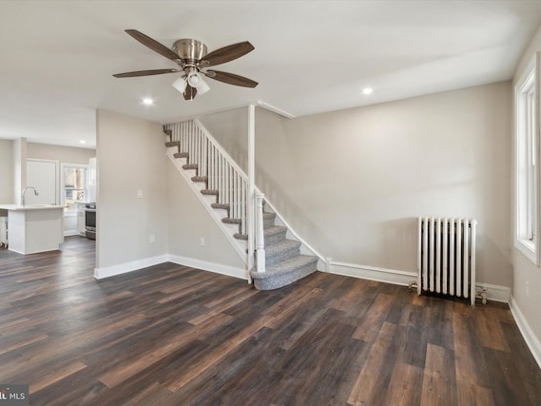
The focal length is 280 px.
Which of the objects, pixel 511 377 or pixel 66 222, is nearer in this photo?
pixel 511 377

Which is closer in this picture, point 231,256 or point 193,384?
point 193,384

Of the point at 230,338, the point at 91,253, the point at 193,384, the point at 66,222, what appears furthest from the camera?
the point at 66,222

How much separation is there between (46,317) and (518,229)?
4.72m

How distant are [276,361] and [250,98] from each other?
2.92 metres

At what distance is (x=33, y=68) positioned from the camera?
267 centimetres

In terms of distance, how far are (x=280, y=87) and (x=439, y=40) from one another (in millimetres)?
1546

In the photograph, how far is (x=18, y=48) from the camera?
2.28 metres

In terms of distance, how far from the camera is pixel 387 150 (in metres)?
3.72

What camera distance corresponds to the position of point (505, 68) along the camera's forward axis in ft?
9.01

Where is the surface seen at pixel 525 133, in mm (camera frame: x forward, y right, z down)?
(2720, 2467, -673)

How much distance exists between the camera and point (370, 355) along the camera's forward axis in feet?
6.98

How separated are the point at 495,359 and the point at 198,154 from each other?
426 cm

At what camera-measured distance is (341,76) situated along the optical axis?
2.87 m

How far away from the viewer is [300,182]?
4.43 metres

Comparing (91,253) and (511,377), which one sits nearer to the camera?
(511,377)

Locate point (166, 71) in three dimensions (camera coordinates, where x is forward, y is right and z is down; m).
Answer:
(2.19, -0.82, -1.04)

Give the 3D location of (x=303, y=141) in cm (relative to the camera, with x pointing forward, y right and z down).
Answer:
(438, 52, -97)

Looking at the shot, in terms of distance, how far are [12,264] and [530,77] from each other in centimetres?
717

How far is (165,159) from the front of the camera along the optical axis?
16.1 feet

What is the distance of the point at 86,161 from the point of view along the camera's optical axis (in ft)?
25.6

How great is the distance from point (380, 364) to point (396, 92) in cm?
291

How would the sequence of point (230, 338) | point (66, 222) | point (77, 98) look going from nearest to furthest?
1. point (230, 338)
2. point (77, 98)
3. point (66, 222)
